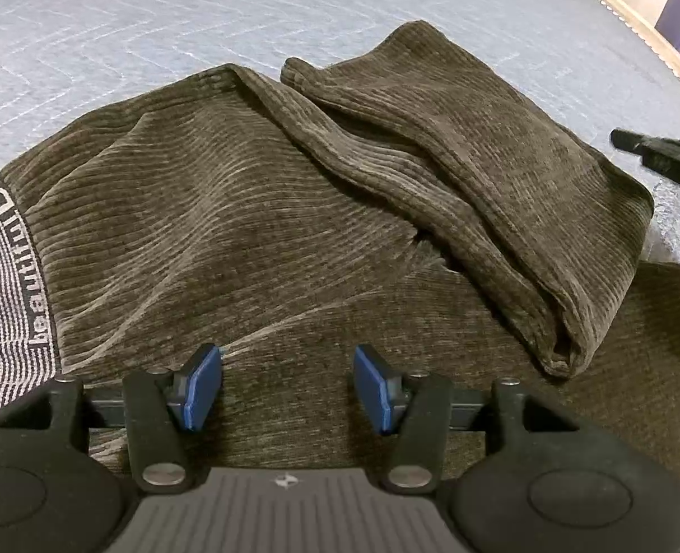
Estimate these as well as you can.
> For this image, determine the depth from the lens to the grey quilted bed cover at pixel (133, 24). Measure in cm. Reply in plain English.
It's about 40.4 centimeters away.
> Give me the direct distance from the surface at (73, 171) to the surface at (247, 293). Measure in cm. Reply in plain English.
Straight line: 14.4 centimeters.
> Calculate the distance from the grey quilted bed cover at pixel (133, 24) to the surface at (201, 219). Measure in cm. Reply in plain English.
approx 38.1 centimeters
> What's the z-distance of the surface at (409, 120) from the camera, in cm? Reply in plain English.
About 24.4 centimeters.
